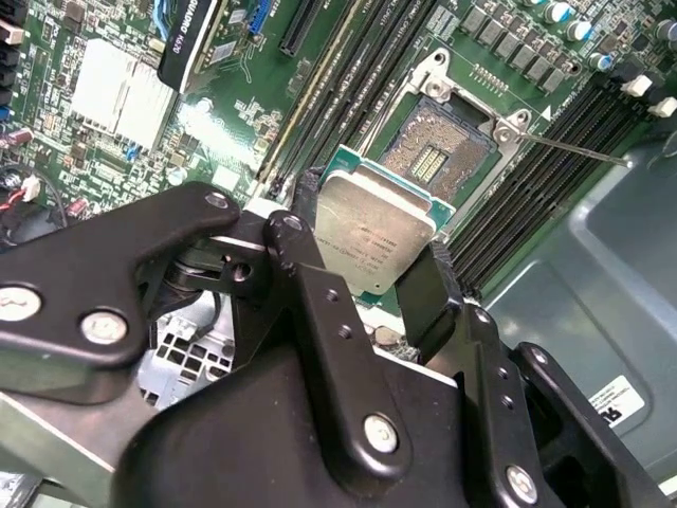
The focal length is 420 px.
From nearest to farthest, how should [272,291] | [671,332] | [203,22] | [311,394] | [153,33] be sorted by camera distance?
[311,394], [272,291], [203,22], [671,332], [153,33]

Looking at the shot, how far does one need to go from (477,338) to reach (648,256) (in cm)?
14.0

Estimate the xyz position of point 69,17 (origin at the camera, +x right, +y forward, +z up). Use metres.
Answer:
(-0.129, 0.200, 0.113)

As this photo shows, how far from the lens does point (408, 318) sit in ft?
0.478

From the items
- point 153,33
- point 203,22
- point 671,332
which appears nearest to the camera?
point 203,22

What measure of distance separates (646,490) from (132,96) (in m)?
0.246

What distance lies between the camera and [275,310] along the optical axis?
94 millimetres

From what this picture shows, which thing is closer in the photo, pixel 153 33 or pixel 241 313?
pixel 241 313

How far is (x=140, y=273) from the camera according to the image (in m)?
0.080

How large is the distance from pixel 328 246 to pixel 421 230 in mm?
34

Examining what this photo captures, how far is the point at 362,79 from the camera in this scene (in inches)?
8.37

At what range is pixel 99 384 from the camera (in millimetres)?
59

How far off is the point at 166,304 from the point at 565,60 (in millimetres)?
219

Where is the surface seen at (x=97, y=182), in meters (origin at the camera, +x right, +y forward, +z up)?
(-0.141, 0.246, 0.040)

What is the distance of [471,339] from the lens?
109 mm

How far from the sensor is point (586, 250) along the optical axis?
0.752 ft

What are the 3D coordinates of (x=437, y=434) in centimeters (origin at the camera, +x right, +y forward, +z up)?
(1.9, 7.8, -3.4)

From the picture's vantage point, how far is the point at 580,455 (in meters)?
0.093

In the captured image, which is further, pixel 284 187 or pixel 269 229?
pixel 284 187

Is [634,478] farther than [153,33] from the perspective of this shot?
No

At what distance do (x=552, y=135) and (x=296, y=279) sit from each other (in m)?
0.195

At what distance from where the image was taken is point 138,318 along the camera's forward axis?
66mm
